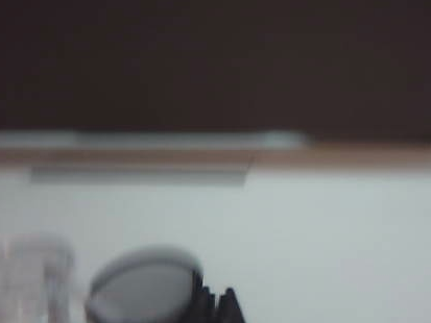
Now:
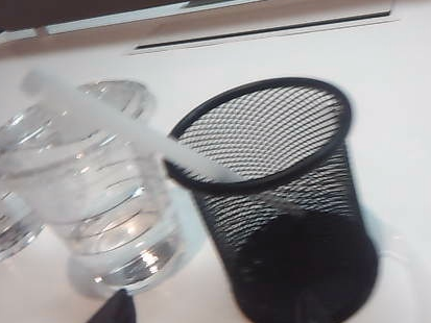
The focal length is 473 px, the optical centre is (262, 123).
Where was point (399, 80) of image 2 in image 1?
[240, 237]
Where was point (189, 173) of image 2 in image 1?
[100, 317]
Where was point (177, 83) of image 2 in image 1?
[66, 217]
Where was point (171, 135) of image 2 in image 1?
[83, 287]
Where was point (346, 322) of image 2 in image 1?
out of view
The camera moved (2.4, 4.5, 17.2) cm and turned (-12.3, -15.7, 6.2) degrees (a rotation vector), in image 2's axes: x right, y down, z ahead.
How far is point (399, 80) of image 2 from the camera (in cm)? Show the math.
In image 1: (240, 237)
Lens distortion: small
With the camera's turn undone = (240, 237) rotated by (12.3, 15.7, -6.2) degrees = (378, 129)
Disparity in y = 129 - 80 = 49 px
Pixels from centre = 129 - 123 = 6 px
Depth = (focal length × move down - pixels from centre × move ahead) / disparity = (473 × 4.5 - 6 × 17.2) / 49 = (2128.5 - 103.2) / 49 = 2025.3 / 49 = 41.3 cm
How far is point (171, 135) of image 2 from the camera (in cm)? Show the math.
In image 1: (83, 287)
Lens distortion: small
With the camera's turn undone = (83, 287) rotated by (12.3, 15.7, -6.2) degrees = (237, 183)
Disparity in x = 237 - 171 = 66 px
Pixels from centre = 237 - 262 = -25 px
Depth = (focal length × move right - pixels from centre × move ahead) / disparity = (473 × 2.4 - (-25) × 17.2) / 66 = (1135.2 - (-430)) / 66 = 1565.2 / 66 = 23.7 cm
